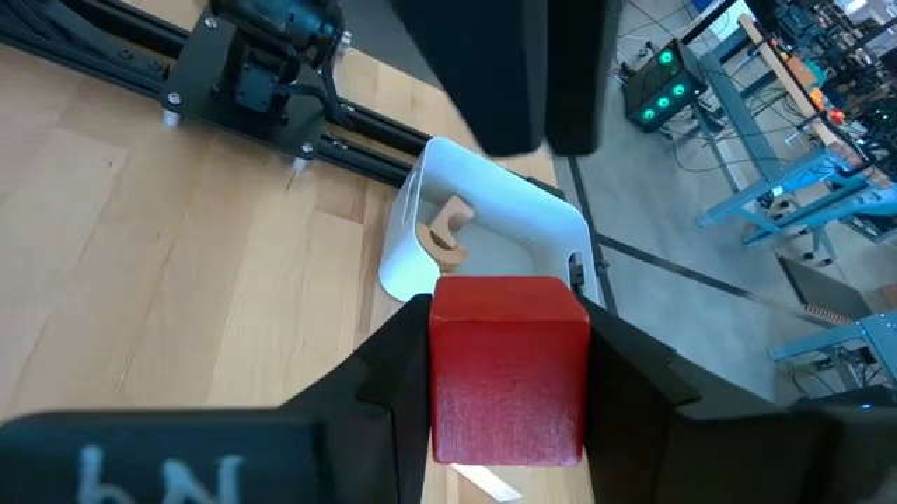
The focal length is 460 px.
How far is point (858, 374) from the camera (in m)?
2.49
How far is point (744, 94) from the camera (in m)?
3.37
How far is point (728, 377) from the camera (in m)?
2.27
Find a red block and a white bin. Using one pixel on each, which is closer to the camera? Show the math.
Red block: at (509, 321), depth ≈ 8.6 cm
White bin: at (524, 233), depth ≈ 50.7 cm
Compare the depths: 8.6 < 50.7
Answer: red block
